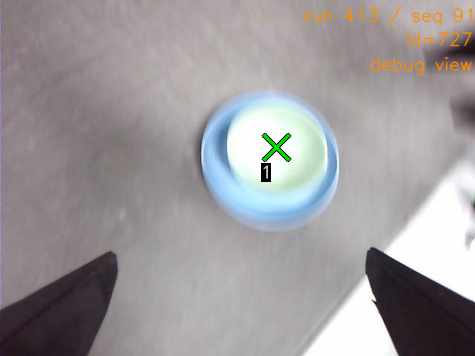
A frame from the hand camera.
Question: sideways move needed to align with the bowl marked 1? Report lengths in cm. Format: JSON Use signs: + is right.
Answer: {"right_cm": 4.9}

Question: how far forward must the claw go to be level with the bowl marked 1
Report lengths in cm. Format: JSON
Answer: {"answer_cm": 38.6}

